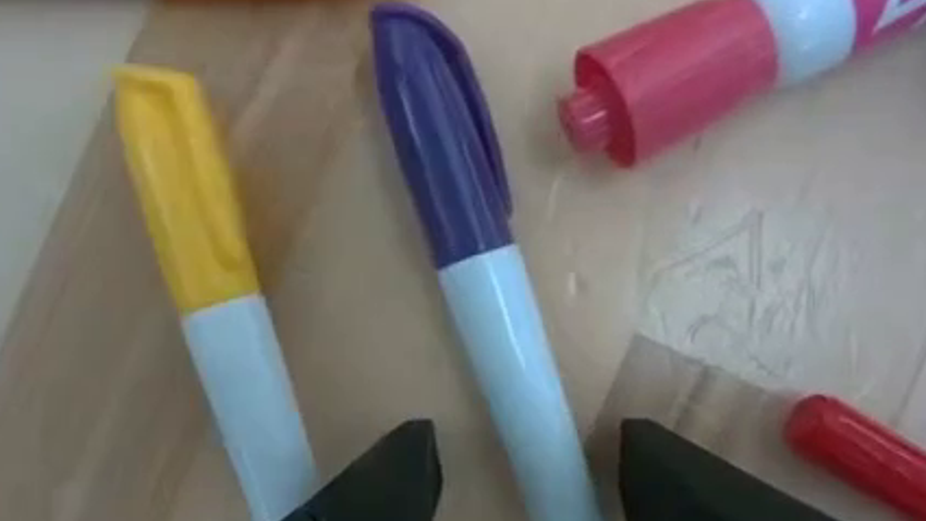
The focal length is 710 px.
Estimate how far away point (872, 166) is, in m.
0.100
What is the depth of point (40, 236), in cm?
9.9
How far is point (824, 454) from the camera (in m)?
0.097
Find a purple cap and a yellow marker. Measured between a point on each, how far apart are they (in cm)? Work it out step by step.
Purple cap: at (428, 88), depth ≈ 9.2 cm
Yellow marker: at (177, 162), depth ≈ 9.2 cm
Gap across the image ≈ 3.4 cm
Depth gap = 9.2 − 9.2 = 0.0 cm
Total distance = √(gap across the image² + depth gap²) = √(3.4² + 0.0²) = 3.4 cm
